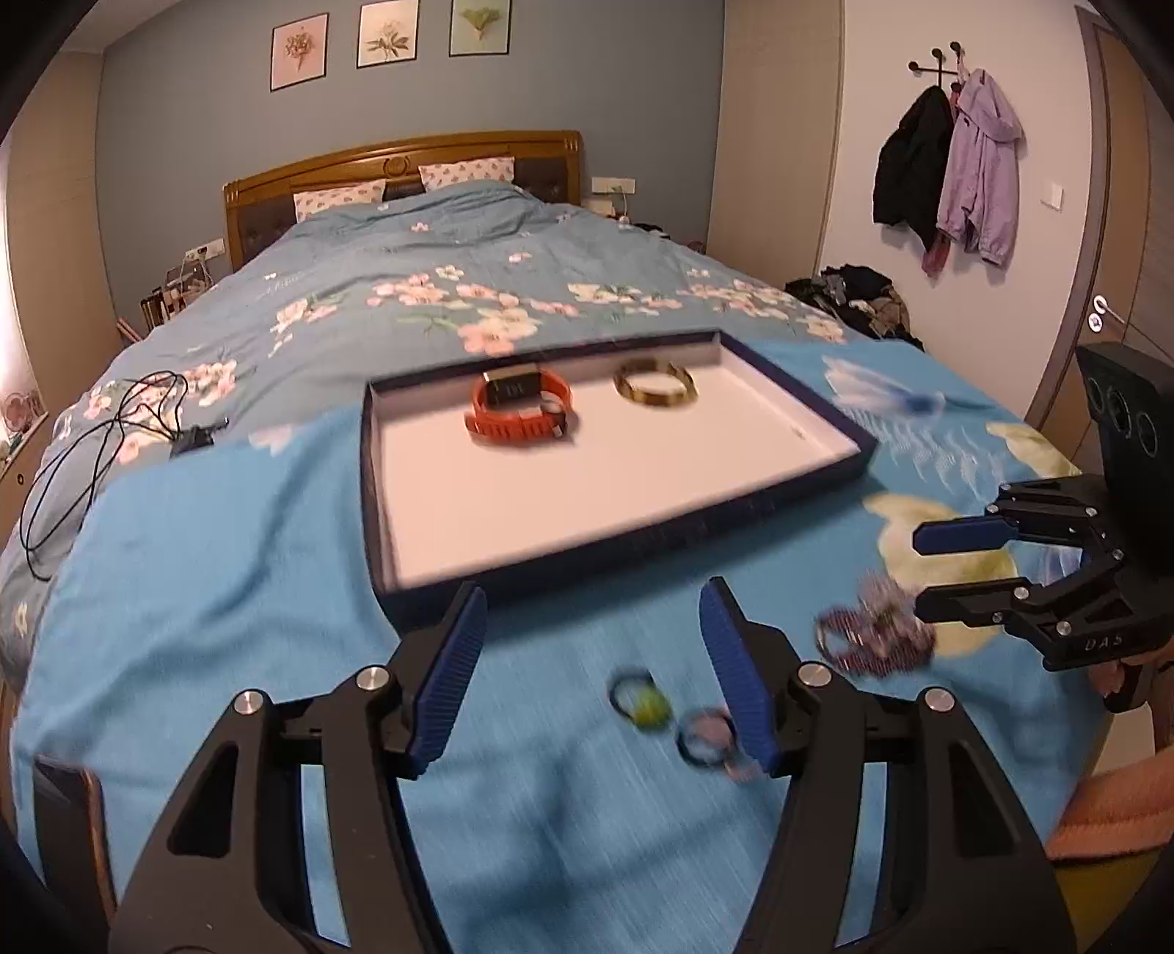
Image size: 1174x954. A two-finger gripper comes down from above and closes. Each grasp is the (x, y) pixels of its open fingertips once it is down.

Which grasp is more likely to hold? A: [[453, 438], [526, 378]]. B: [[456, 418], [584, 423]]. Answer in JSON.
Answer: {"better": "B", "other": "blocked"}

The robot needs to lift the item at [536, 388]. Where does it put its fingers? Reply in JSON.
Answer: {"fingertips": [[459, 414], [586, 407]]}

